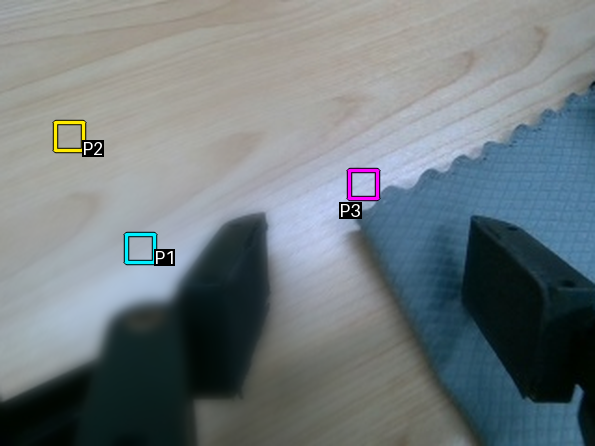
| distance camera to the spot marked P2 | 12.9 cm |
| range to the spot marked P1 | 11.5 cm |
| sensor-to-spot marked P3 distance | 12.1 cm |
